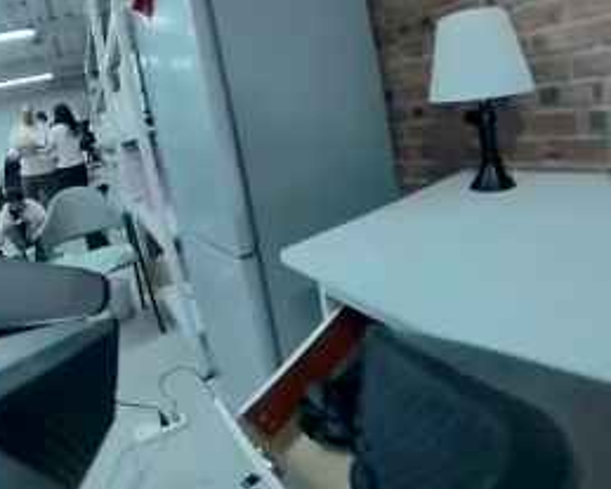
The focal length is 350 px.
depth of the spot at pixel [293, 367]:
64 centimetres
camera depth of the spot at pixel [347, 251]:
60 centimetres
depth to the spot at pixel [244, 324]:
91 centimetres
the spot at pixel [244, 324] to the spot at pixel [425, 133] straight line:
72 centimetres
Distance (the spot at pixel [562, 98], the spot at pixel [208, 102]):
76 centimetres
